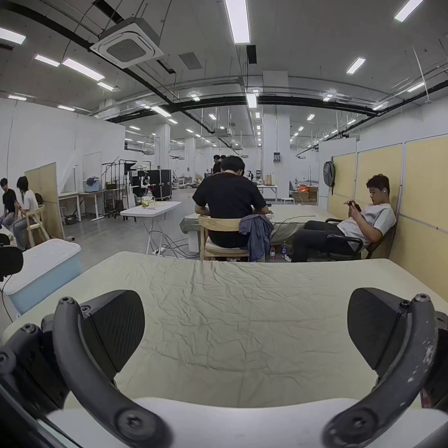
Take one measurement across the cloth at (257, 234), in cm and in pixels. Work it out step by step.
Real span: about 32.8 cm
Edges: (251, 214), (264, 254)
Span in the image = sqrt((264 - 251)^2 + (254 - 214)^2) = 42 px
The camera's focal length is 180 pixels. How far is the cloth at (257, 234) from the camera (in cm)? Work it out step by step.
Depth = focal length * real span / span in the image = 180 * 32.8 / 42 = 140.6 cm
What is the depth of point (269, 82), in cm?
601.5
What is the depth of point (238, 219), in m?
1.315
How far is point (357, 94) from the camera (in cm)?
613.7
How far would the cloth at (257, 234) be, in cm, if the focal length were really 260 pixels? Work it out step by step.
Depth = focal length * real span / span in the image = 260 * 32.8 / 42 = 203.0 cm
